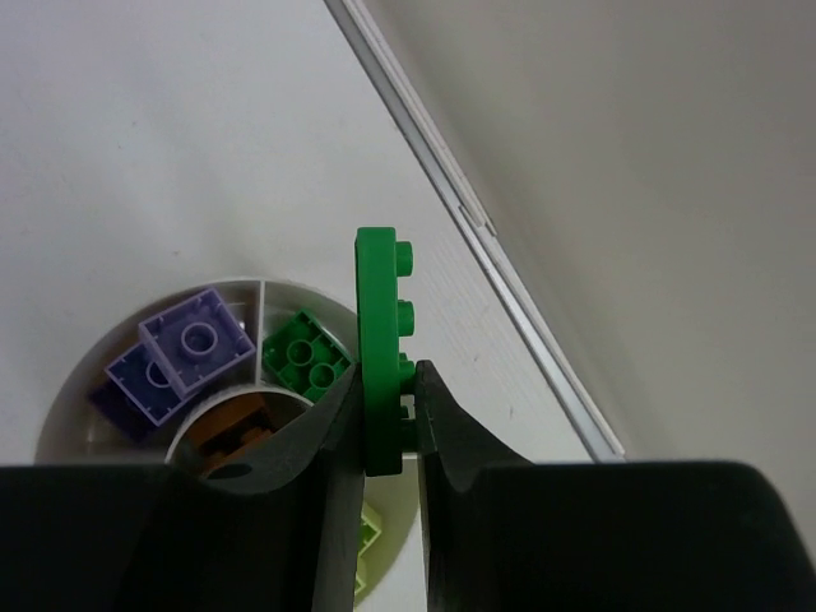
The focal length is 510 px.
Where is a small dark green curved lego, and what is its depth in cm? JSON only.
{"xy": [384, 258], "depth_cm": 12.8}
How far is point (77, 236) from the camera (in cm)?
26.2
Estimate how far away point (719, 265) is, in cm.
24.8
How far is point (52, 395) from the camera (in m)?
0.251
